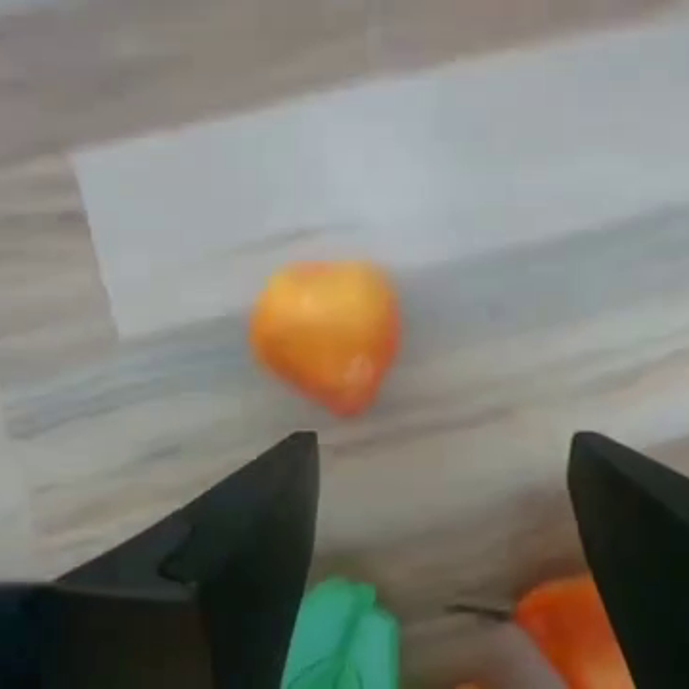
1. Planning a pinch grasp on the small orange fruit located at (x=324, y=322): how wide is it in millimeters? Number only.
30
